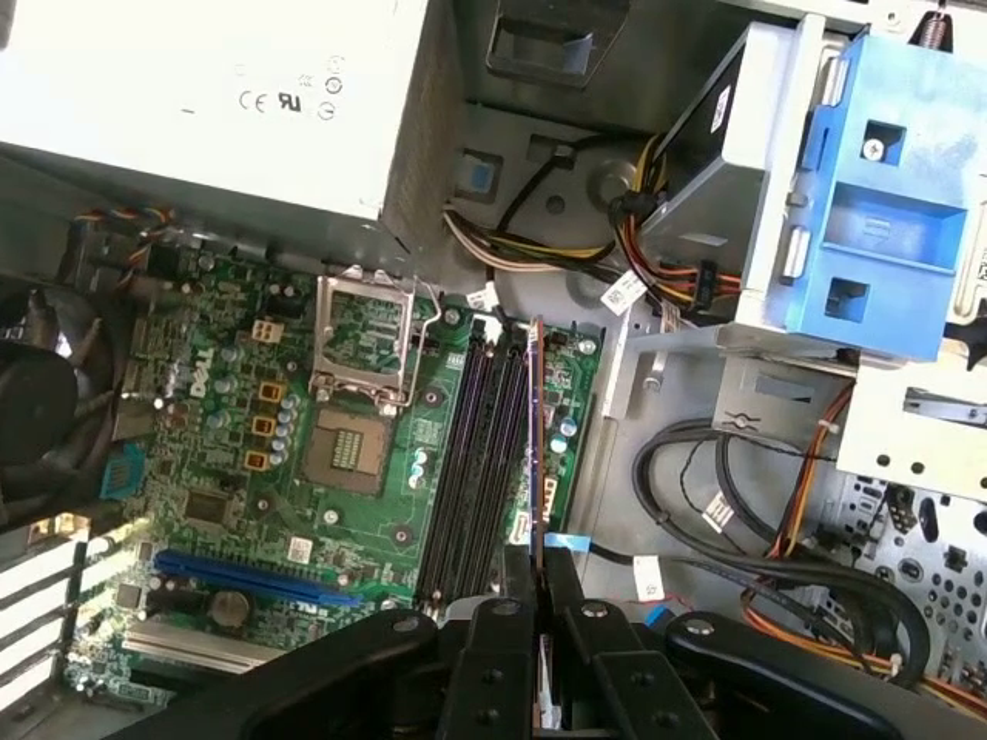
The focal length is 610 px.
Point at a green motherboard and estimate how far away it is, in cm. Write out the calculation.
Pixel: (282, 478)
Opposite edges: (241, 641), (316, 279)
Size in the image = sqrt((316 - 241)^2 + (641 - 279)^2) = 370 px
Physical size: about 19.7 cm
Depth = focal length * physical size / size in the image = 610 * 19.7 / 370 = 32.5 cm
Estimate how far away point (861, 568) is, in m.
0.308
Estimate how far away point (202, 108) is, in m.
0.174
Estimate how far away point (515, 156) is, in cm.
32.5
